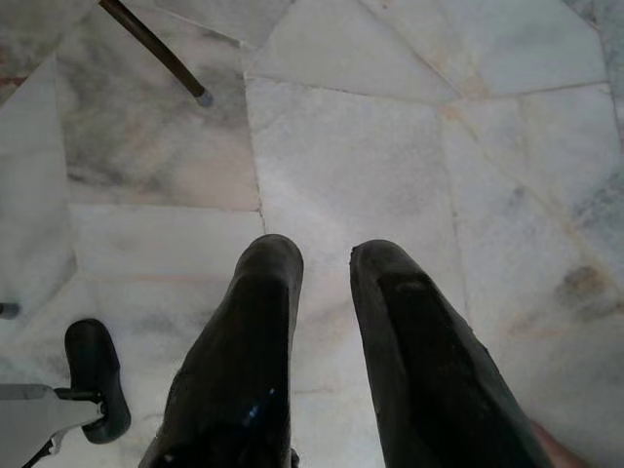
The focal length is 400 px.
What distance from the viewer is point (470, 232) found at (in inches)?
26.19

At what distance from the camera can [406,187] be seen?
664 mm

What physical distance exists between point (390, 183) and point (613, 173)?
1.275 feet

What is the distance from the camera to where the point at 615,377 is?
2.190ft

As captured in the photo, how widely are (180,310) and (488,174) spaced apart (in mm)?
566

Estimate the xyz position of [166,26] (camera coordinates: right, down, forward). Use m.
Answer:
(-0.242, -0.344, 0.657)

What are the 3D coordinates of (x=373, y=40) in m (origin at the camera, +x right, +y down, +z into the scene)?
(0.108, -0.326, 0.666)

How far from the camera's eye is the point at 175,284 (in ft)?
2.122

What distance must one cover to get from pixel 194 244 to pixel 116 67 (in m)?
0.324

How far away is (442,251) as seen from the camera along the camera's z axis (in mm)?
663

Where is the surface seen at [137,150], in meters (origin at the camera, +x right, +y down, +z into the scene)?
(-0.288, -0.135, 0.654)

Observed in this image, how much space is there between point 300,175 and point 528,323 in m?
0.462

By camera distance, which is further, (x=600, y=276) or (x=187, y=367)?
(x=600, y=276)

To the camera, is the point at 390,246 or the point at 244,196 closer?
the point at 390,246

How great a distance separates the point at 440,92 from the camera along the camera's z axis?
0.667 m

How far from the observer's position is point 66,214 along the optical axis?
25.54 inches

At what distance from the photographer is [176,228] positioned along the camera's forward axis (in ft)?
2.138

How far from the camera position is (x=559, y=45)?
2.217ft

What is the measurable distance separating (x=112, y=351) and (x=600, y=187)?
2.830 feet

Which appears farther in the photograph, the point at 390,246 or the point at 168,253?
the point at 168,253

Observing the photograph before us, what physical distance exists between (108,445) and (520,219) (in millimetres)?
775
